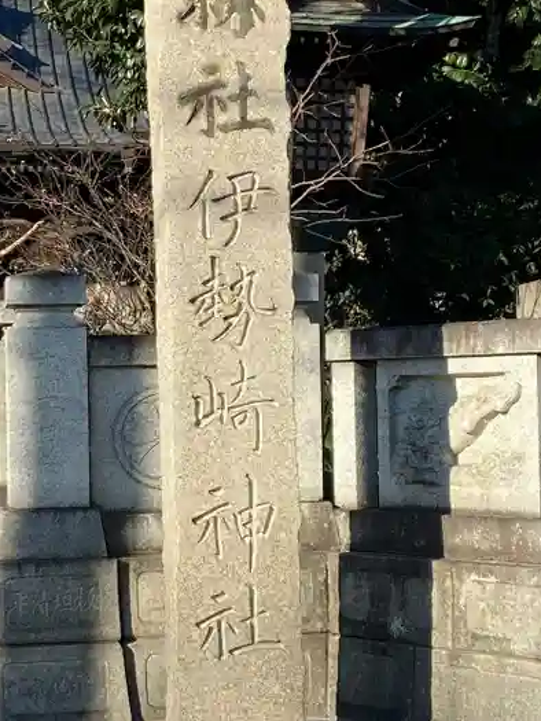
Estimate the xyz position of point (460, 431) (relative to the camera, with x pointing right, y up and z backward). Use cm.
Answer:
(88, -33, -582)

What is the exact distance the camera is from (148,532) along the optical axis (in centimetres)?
620

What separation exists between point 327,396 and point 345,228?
21.5 ft

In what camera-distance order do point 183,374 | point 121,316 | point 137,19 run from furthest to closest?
point 137,19 → point 121,316 → point 183,374

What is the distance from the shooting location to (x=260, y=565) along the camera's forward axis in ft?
16.1

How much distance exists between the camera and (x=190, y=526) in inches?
191

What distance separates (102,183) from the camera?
14.5m

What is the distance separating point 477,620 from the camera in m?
5.55

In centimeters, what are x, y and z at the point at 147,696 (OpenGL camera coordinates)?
(-60, -163, -601)

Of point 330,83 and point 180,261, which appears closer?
point 180,261

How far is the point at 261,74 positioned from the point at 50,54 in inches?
564

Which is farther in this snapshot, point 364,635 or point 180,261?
point 364,635

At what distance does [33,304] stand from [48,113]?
11.2m

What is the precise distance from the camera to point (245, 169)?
4959 millimetres

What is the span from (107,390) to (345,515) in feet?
4.42

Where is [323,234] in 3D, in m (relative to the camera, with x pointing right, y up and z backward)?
(0.53, 1.27, -12.59)

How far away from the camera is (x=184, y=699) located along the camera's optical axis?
16.0 feet

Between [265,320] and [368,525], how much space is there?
163cm

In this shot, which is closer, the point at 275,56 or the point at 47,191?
the point at 275,56

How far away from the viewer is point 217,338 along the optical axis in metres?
4.88

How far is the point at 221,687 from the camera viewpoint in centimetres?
490

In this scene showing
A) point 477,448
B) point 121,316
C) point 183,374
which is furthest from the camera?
point 121,316

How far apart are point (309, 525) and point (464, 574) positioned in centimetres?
100
